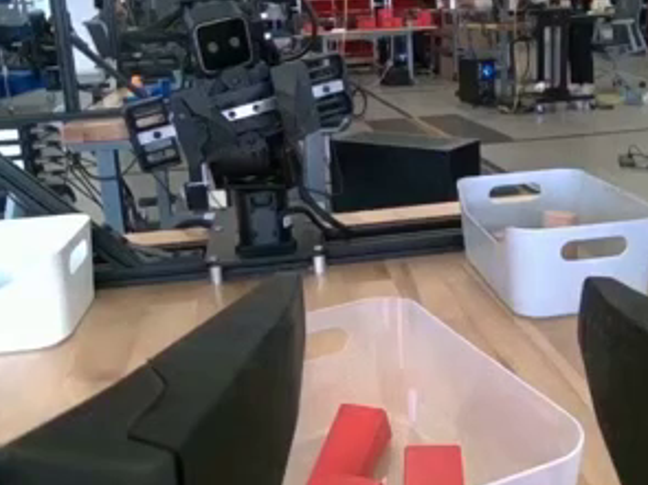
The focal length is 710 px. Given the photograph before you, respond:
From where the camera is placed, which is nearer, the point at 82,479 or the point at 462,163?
the point at 82,479

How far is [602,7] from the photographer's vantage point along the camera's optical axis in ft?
17.253

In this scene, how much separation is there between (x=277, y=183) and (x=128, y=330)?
0.215 meters

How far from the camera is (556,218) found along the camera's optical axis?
667 millimetres

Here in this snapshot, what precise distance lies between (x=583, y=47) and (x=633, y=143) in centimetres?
113.7

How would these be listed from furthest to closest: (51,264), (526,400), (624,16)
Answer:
(624,16) → (51,264) → (526,400)

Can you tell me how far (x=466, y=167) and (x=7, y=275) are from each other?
2187 millimetres

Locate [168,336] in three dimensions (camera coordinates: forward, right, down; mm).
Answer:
(632, -133, 81)

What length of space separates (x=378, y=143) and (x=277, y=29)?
7.221 ft

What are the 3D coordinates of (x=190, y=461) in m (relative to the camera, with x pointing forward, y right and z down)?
(0.067, -0.012, 0.020)

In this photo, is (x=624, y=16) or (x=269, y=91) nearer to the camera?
(x=269, y=91)

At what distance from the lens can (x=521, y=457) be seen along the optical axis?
357 millimetres

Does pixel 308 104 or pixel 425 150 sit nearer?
pixel 308 104

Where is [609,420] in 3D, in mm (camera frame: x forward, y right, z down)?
(95, 39, 24)

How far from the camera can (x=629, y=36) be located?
5.371 m

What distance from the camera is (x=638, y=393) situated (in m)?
0.086

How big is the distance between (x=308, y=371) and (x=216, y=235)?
37.4cm

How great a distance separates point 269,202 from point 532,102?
5.127m

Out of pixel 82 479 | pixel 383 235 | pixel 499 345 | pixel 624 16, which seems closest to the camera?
pixel 82 479

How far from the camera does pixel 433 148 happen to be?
105.43 inches

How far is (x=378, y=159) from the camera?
9.241ft

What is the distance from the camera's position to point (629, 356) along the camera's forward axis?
88mm

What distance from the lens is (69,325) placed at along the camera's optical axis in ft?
2.112
